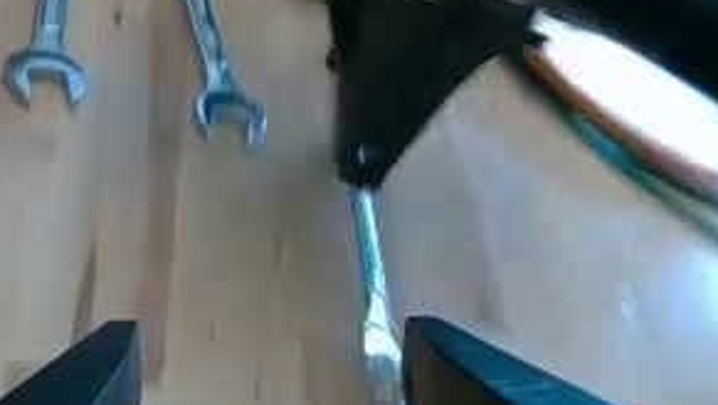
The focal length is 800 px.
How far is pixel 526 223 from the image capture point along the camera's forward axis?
0.364 m

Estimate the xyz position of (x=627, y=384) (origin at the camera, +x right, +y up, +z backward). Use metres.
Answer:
(0.097, -0.068, -0.321)

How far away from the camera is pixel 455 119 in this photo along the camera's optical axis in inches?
15.67

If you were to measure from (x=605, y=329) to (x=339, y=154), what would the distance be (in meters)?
0.130

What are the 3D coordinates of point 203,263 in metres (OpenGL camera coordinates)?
(-0.051, -0.020, -0.254)

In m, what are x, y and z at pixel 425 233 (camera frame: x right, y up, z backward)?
(0.024, -0.012, -0.324)

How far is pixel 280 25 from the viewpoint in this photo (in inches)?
15.01

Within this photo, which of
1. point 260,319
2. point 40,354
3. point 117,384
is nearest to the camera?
point 117,384

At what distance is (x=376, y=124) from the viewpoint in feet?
0.966

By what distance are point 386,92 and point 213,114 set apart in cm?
6.8

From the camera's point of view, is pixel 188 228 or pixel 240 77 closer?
pixel 188 228

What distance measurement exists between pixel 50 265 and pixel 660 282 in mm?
272

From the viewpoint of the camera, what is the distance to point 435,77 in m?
0.289

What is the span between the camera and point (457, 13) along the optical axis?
0.911 feet

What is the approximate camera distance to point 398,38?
0.911 ft

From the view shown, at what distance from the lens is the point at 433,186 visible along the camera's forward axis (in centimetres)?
34.9

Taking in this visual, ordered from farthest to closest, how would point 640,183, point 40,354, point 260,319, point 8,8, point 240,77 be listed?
1. point 640,183
2. point 240,77
3. point 8,8
4. point 260,319
5. point 40,354

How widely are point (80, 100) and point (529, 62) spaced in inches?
11.19

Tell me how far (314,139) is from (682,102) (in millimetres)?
311

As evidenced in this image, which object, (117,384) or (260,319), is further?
(260,319)

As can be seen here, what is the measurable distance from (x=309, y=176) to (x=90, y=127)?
88mm

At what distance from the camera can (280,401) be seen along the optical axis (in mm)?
233
